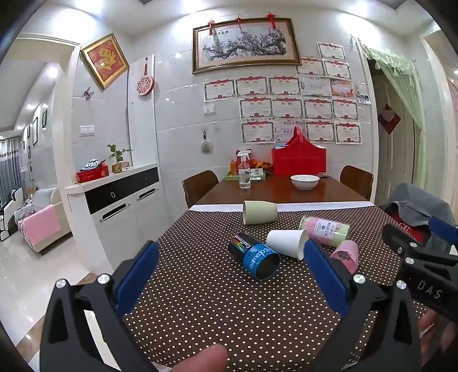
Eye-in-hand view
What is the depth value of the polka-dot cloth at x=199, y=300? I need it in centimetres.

28.3

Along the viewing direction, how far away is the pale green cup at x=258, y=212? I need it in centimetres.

54.9

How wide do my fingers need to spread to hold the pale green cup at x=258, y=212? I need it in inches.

2.9

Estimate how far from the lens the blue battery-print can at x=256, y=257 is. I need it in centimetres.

31.7

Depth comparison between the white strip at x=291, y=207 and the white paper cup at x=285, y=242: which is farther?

white strip

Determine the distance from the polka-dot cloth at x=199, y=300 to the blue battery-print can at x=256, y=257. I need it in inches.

5.4

